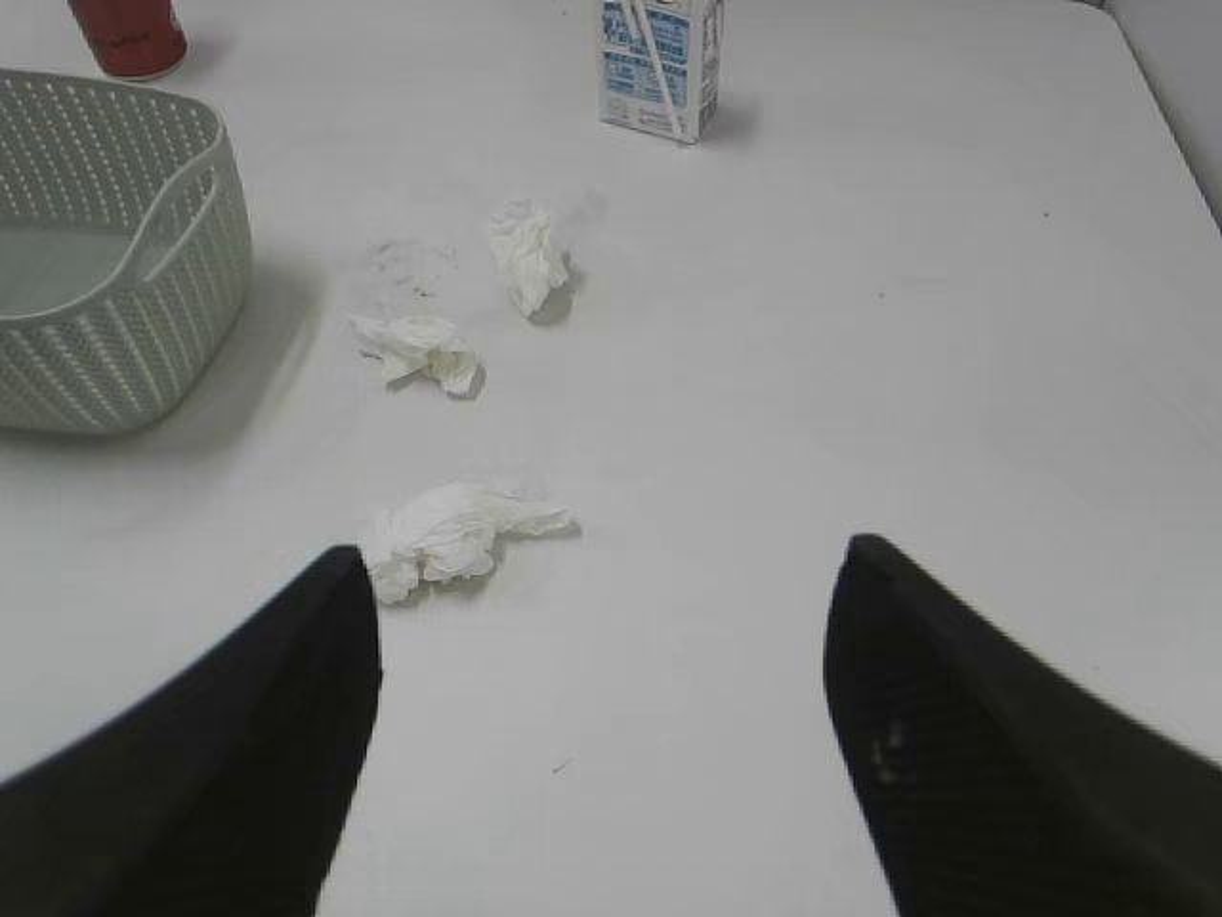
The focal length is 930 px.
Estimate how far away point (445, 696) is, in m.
0.34
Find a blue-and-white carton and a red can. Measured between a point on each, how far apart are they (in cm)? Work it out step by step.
Blue-and-white carton: at (671, 65), depth ≈ 50.3 cm
Red can: at (126, 31), depth ≈ 57.4 cm
Difference across the image ≈ 33.0 cm
Depth difference = 57.4 − 50.3 = 7.1 cm
Distance = √(difference across the image² + depth difference²) = √(33.0² + 7.1²) = 33.8 cm
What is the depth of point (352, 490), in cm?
39.4
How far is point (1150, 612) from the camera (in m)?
0.35
